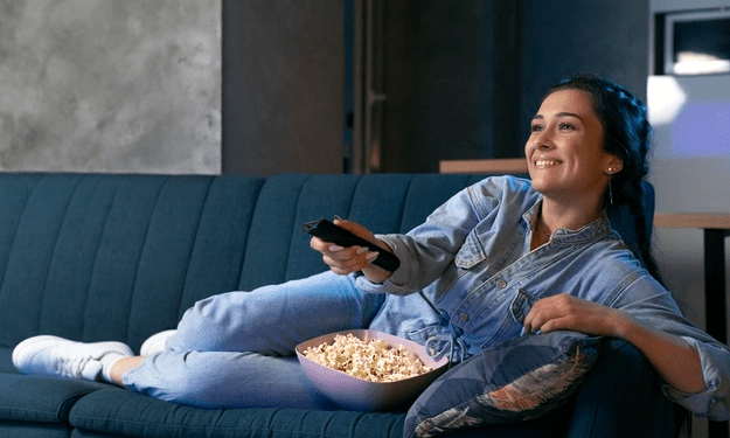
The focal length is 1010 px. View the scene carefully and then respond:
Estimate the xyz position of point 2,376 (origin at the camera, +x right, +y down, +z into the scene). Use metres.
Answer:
(-0.84, 0.37, 2.33)

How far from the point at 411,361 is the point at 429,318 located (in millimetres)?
169

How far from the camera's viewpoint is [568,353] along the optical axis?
1583 mm

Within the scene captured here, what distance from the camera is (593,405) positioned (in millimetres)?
1583

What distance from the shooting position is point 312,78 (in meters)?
5.07

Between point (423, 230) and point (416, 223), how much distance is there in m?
0.39

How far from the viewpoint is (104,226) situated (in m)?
2.98

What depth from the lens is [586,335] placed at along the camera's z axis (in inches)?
65.1

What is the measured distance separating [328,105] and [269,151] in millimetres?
872

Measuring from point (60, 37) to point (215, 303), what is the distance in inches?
94.2

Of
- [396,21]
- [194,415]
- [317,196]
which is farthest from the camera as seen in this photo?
[396,21]

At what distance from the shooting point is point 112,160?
4152 millimetres

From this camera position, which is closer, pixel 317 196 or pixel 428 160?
pixel 317 196

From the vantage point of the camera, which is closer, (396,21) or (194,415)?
(194,415)

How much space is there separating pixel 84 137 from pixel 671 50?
9.49 ft

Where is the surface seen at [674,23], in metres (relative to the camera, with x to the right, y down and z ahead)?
(1.56, -0.98, 5.08)

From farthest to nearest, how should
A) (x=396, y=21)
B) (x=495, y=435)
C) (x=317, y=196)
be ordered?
1. (x=396, y=21)
2. (x=317, y=196)
3. (x=495, y=435)

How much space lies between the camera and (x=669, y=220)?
9.23 ft

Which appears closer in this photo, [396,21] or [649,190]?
[649,190]

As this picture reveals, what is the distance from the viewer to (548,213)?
2051 mm

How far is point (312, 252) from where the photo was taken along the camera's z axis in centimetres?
264

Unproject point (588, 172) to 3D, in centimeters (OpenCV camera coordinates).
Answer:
(44, -9, 198)

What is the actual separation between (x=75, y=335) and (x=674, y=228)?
5.96 ft
